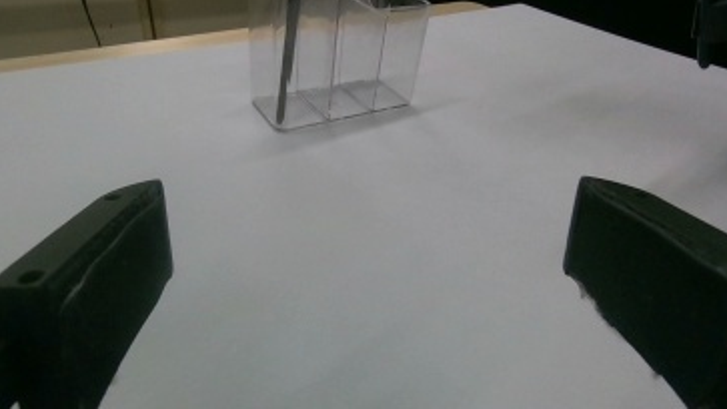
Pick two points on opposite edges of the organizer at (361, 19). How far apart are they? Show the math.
Physical size ≈ 13.1 cm
Edges: (251, 50), (421, 45)
Size in pixels = √((421 - 251)² + (50 - 45)²) = 170 px
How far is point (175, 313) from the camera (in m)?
0.193
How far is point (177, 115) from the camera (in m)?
0.333
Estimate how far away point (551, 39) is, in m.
0.551
